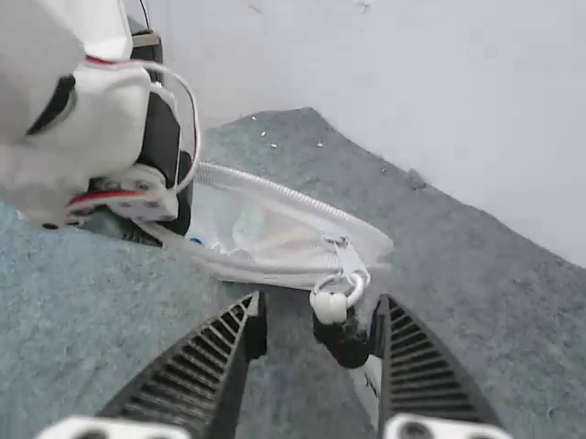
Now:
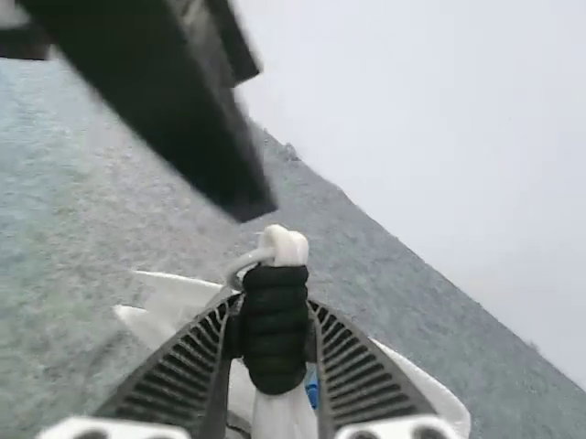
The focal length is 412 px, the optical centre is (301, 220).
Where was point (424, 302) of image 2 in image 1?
out of view
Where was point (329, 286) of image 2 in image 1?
[504, 376]
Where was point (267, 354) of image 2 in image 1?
moved
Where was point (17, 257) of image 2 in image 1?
hidden
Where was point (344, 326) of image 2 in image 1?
on the gripper
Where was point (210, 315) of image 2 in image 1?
on the gripper
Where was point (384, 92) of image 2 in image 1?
[535, 95]
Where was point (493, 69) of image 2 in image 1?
out of view
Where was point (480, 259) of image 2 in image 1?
out of view
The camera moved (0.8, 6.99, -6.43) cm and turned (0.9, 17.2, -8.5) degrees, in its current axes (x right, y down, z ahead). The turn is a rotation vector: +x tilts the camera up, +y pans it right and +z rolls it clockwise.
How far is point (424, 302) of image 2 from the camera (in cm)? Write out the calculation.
Match in image 1: out of view, so can't triangulate
Estimated depth ≈ 42.5 cm
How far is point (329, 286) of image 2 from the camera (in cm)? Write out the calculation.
Match in image 1: (504, 376)
Lens distortion: small
Corrected for the turn = (504, 376) rotated by (-0.9, -17.2, 8.5) degrees = (345, 387)
Disparity in y = 387 - 286 = 101 px
Pixels from centre = 387 - 220 = 167 px
Depth = (focal length · move down - pixels from centre · move ahead) / disparity = (412 · 6.99 - 167 · (-6.43)) / 101 = (2879.88 - (-1073.81)) / 101 = 3953.69 / 101 = 39.1 cm
